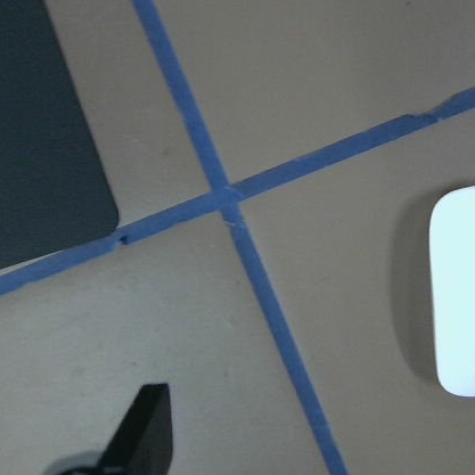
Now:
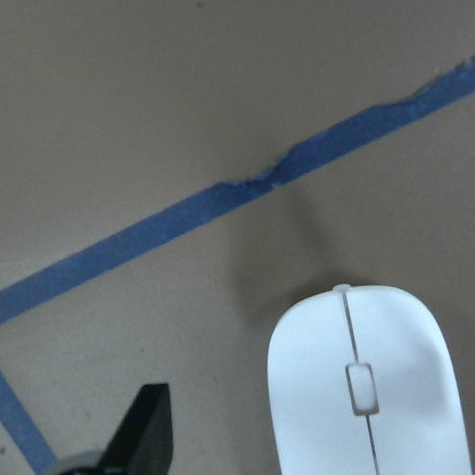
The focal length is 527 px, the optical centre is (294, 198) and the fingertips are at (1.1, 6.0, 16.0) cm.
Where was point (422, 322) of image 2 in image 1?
out of view
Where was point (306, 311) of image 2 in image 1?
[456, 196]
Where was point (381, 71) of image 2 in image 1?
out of view
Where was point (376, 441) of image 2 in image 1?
out of view
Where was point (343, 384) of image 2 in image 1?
out of view
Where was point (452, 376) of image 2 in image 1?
out of view
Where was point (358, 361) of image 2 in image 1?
out of view
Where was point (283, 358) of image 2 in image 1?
[439, 222]
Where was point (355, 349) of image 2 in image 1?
out of view
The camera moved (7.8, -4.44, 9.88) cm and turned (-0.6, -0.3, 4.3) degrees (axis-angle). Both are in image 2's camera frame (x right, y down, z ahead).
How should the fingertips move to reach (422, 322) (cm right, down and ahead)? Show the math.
In image 1: out of view, so can't triangulate
Estimated depth ≈ 15.8 cm
Right of the camera = (x - centre x) × depth / focal length = (422 - 294) × 15.8 / 527 = 3.8 cm
Down from the camera = (y - centre y) × depth / focal length = (322 - 198) × 15.8 / 527 = 3.7 cm
Offset = (right, down, depth) - fingertips = (3.8, 3.7, 15.8) - (1.1, 6.0, 16.0) = (2.7, -2.3, -0.2) cm
Between the fingers? no
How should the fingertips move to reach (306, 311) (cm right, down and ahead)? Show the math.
In image 1: (456, 196)
Lens distortion: small
Corrected for the turn = (456, 196) rotated by (0.6, 0.3, -4.3) degrees = (458, 178)
Disparity in x = 458 - 306 = 152 px
Pixels from centre = 458 - 294 = 164 px
Depth = (focal length × move right - pixels from centre × move ahead) / disparity = (527 × 7.8 - 164 × 9.88) / 152 = (4110.6 - 1620.32) / 152 = 2490.28 / 152 = 16.4 cm
Right of the camera = (x - centre x) × depth / focal length = (306 - 294) × 16.4 / 527 = 0.4 cm
Down from the camera = (y - centre y) × depth / focal length = (311 - 198) × 16.4 / 527 = 3.5 cm
Offset = (right, down, depth) - fingertips = (0.4, 3.5, 16.4) - (1.1, 6.0, 16.0) = (-0.7, -2.5, 0.4) cm
Between the fingers? no
